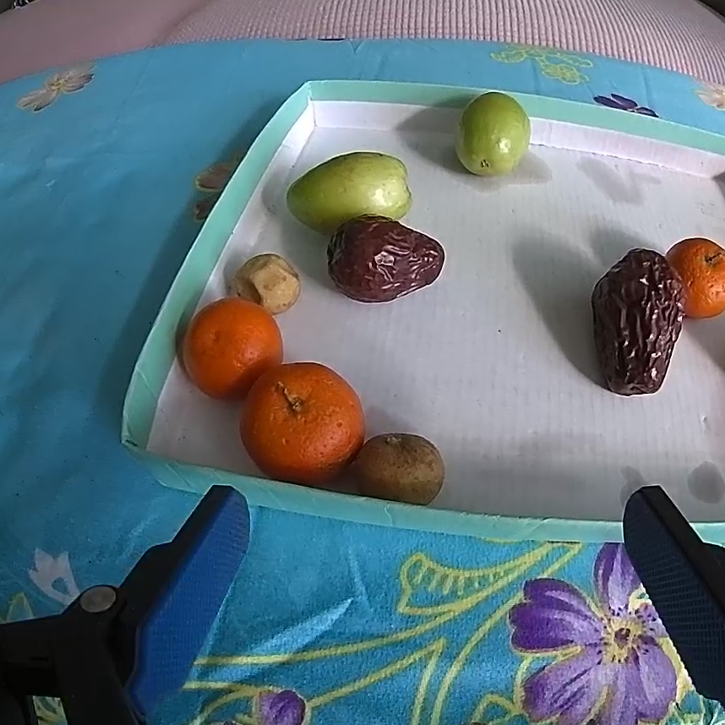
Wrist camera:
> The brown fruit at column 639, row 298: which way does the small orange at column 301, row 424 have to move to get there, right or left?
Right.
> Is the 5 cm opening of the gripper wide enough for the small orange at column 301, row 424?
Yep.
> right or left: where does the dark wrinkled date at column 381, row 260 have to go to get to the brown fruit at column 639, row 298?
Right.
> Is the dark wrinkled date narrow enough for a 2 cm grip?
Nope.
